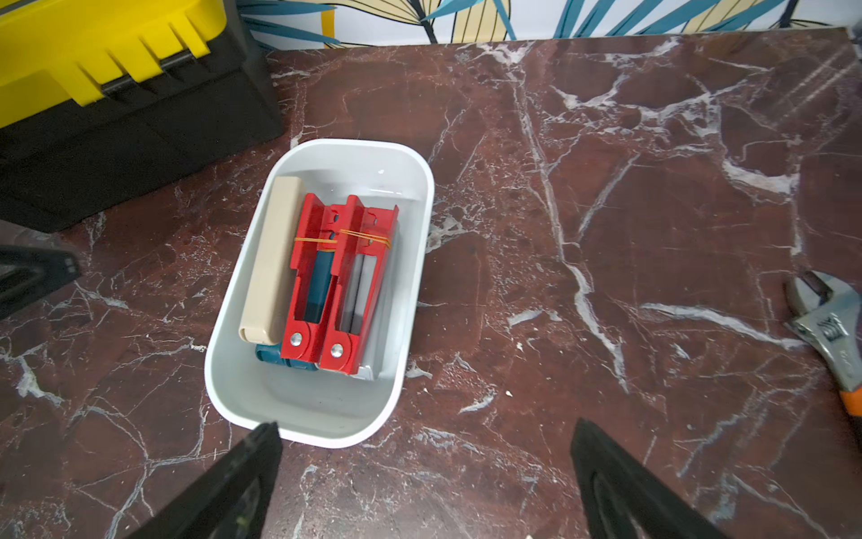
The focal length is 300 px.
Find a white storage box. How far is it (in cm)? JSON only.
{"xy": [327, 408], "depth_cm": 27.7}
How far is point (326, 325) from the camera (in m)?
0.256
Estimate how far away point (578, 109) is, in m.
0.355
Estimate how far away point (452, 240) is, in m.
0.323
